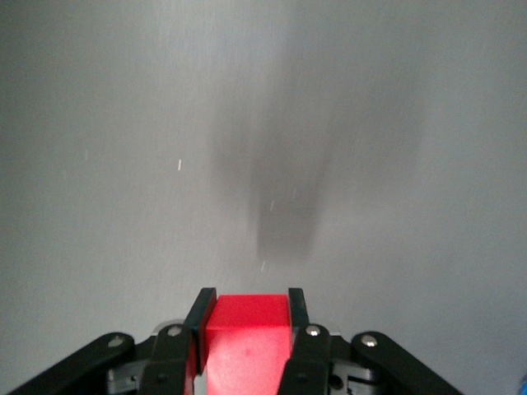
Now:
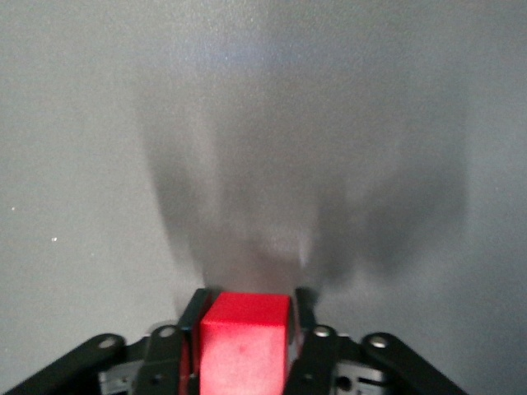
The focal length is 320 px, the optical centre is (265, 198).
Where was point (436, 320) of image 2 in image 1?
out of view
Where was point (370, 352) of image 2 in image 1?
on the gripper
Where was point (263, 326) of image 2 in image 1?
moved
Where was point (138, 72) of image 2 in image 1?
hidden
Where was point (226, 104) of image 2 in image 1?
hidden
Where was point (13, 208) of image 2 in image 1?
hidden
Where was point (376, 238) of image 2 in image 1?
out of view
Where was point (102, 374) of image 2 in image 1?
on the gripper
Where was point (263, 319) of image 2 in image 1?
moved
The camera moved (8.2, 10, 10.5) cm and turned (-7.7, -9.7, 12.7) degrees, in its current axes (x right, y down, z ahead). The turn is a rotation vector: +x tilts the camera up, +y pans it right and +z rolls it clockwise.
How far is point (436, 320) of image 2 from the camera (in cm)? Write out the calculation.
Match in image 1: out of view, so can't triangulate
Estimated depth ≈ 15.2 cm
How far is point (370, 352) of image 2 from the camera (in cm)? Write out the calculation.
Match in image 1: it moves with the camera, so can't triangulate
Estimated depth ≈ 10.2 cm
